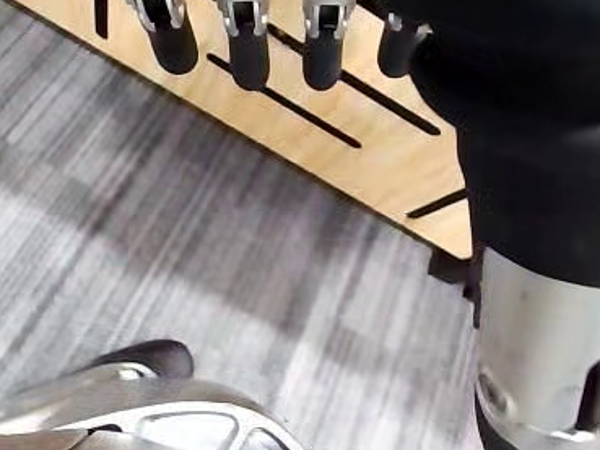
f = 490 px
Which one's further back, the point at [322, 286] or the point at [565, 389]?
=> the point at [322, 286]
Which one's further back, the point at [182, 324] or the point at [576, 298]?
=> the point at [182, 324]
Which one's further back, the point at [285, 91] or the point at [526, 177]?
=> the point at [285, 91]
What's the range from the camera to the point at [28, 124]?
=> 542 mm
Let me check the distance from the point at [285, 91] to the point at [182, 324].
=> 274 mm
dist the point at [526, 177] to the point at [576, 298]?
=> 20 mm
